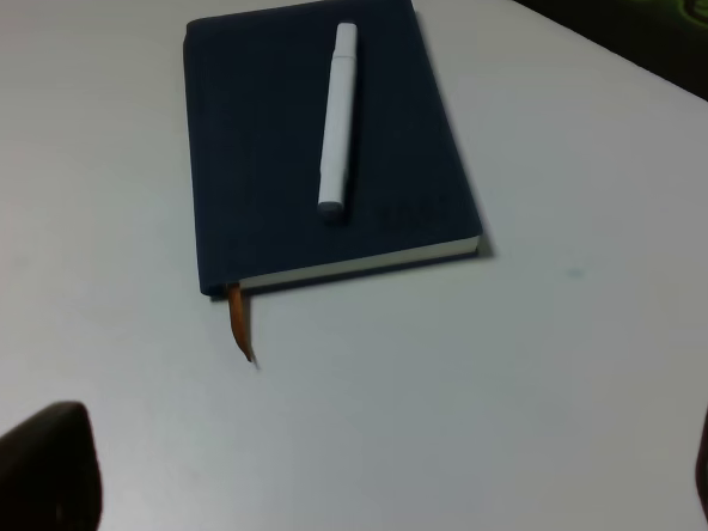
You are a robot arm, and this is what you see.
What is the depth value of the spot at pixel <488, 494> (metres)? Roughly is fine. Approximately 0.34 metres.
Where along the depth axis is the spot at pixel <524, 224>, counting from the camera (metres)? Roughly is fine. Approximately 0.42 metres.
What's the straight distance from the spot at pixel <139, 353> over to the spot at pixel <647, 181> (metres)? Roughly is fine. Approximately 0.30 metres.
I'd like the distance from the camera to the spot at pixel <469, 105>. In metres, please. Roughly is fine. Approximately 0.47 metres.
distance camera the spot at pixel <139, 353>
In metres, please. Roughly is fine. Approximately 0.39 metres.
